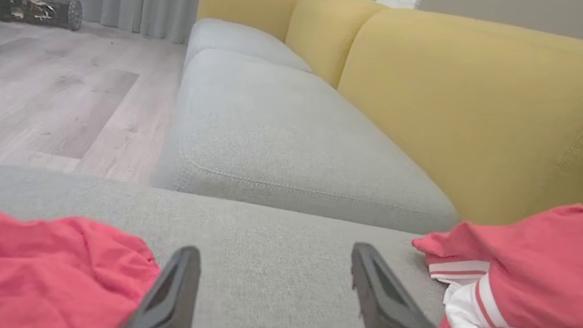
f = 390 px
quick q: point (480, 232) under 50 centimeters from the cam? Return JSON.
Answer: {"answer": true}
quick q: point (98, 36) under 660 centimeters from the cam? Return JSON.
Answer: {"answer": true}
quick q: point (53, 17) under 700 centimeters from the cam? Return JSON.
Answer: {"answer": true}
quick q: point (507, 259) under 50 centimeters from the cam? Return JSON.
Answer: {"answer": true}
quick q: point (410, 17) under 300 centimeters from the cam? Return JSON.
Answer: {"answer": true}
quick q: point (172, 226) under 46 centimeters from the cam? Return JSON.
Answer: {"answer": true}
